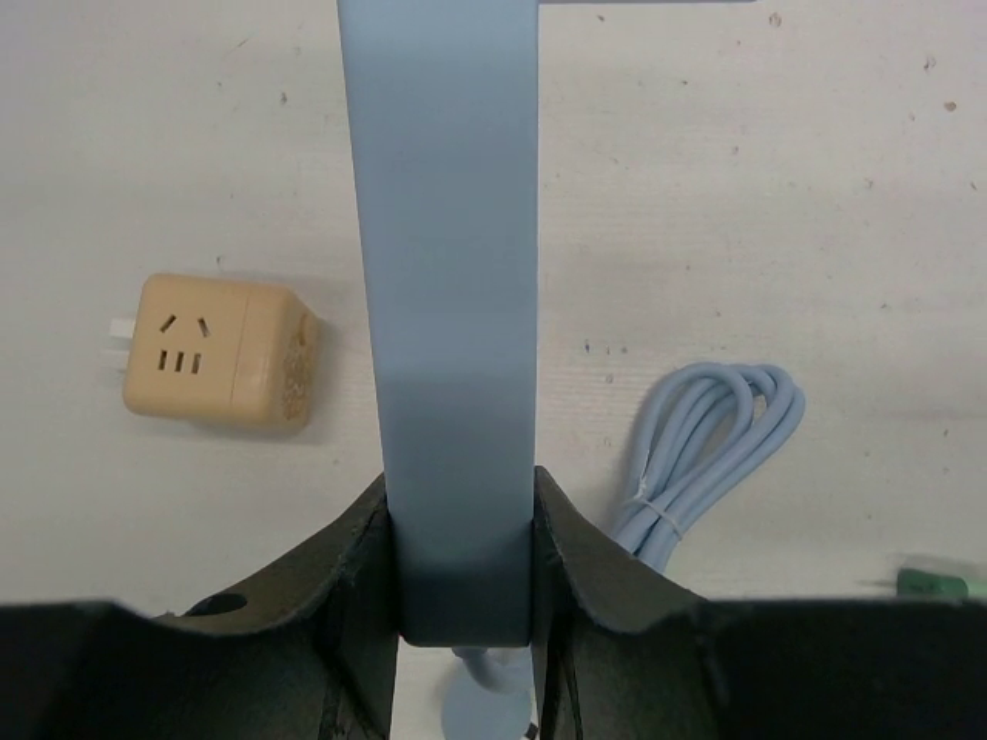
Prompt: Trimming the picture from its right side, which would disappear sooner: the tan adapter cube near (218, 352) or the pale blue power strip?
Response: The pale blue power strip.

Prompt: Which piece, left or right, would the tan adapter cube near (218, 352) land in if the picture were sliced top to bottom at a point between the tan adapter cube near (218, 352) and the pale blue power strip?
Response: Left.

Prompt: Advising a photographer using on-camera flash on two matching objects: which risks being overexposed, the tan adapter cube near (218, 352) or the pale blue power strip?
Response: The pale blue power strip.

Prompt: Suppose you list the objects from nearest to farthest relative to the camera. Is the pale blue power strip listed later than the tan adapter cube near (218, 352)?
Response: No.

